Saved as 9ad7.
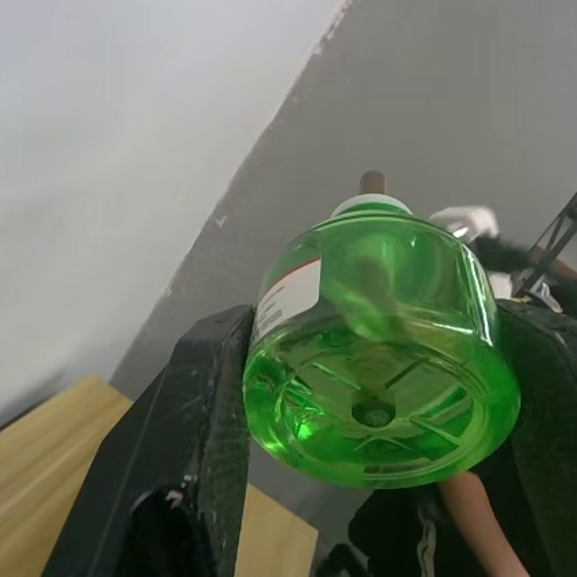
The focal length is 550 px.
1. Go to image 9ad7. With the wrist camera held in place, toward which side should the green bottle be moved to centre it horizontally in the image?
Left.
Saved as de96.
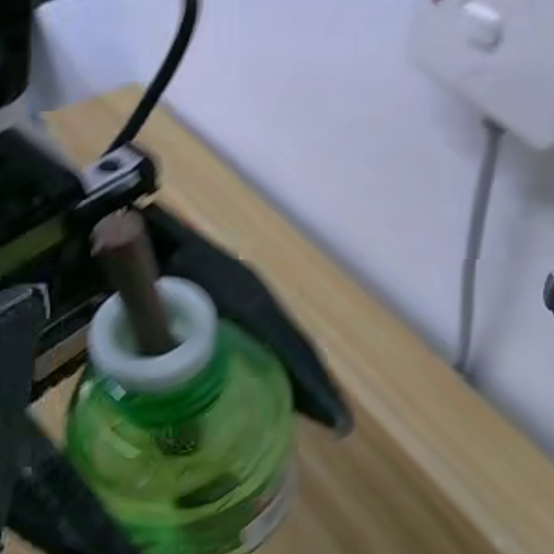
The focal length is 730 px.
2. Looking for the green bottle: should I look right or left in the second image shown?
Left.
